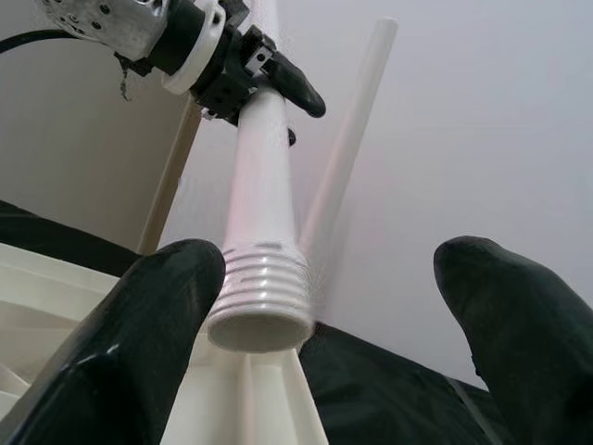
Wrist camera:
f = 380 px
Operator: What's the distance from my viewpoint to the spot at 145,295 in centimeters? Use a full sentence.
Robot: The z-distance from the camera to the spot at 145,295 is 6.7 cm.
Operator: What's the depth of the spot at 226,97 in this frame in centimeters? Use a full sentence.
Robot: Seen from the camera, the spot at 226,97 lies at a depth of 24.1 cm.
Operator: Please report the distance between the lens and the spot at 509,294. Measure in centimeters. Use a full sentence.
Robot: By my estimate, the spot at 509,294 is 7.3 cm from the camera.
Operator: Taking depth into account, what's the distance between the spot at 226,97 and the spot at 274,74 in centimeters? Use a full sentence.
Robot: The actual distance between the spot at 226,97 and the spot at 274,74 is close to 3.5 cm.
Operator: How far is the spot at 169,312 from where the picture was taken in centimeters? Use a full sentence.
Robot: The range from the camera to the spot at 169,312 is 6.9 cm.
